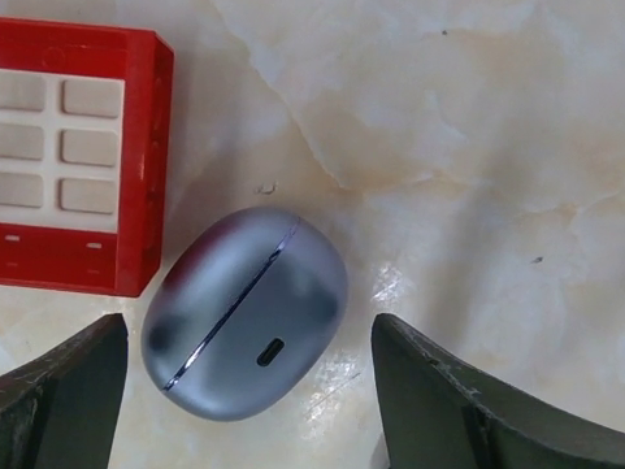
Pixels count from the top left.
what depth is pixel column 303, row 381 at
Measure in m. 0.181 m, roughly.
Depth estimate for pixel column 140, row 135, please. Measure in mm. Approximately 129 mm.
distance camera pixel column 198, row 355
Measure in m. Maybe 0.147 m.
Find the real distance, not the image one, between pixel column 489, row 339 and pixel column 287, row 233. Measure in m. ~0.080 m
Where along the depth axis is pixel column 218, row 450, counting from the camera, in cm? Pixel column 218, row 450 sits about 18.2 cm away.
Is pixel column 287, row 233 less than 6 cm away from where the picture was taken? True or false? False
